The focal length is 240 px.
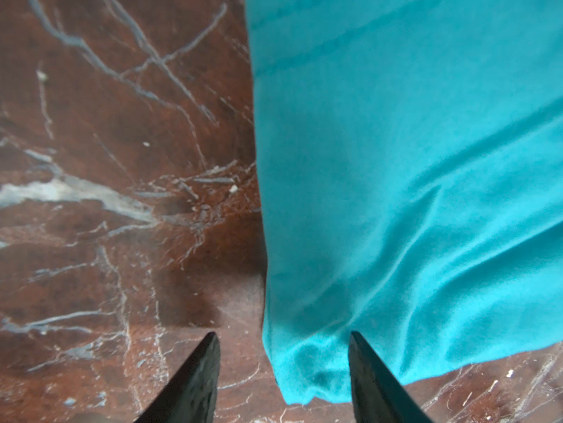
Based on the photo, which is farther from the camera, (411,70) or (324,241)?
(324,241)

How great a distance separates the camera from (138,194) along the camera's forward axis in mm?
77

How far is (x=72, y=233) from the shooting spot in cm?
7.8

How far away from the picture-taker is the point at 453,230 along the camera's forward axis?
0.088 meters

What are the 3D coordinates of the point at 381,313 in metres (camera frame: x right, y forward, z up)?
(0.044, 0.102, -0.041)

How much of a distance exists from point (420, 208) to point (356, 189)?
0.082ft

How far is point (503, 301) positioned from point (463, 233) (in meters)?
0.045

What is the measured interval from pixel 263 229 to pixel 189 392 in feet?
0.168

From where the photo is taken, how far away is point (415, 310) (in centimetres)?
10.4

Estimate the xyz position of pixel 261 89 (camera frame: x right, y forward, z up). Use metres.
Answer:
(-0.006, 0.070, 0.034)

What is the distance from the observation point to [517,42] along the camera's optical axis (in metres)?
0.064

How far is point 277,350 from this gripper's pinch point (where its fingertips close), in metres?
0.011

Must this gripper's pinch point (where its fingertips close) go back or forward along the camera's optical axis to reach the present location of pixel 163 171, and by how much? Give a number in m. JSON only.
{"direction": "back", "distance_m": 0.019}

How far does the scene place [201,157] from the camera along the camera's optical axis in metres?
0.076

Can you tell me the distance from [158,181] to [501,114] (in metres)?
0.108

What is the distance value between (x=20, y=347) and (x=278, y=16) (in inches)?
5.56

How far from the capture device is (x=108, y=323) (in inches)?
3.69

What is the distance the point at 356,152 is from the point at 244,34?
46 mm

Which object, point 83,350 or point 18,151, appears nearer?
point 18,151

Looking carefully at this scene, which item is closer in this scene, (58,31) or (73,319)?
(58,31)

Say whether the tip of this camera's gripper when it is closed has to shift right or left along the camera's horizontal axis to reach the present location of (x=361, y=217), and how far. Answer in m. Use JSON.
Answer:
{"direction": "right", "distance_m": 0.029}

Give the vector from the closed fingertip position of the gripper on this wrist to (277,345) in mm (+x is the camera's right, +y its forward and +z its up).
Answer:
(-2, 8, -3)

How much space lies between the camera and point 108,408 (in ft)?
0.368

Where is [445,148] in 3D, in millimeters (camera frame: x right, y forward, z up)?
(53, 76, 19)

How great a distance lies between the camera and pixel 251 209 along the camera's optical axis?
0.086 metres
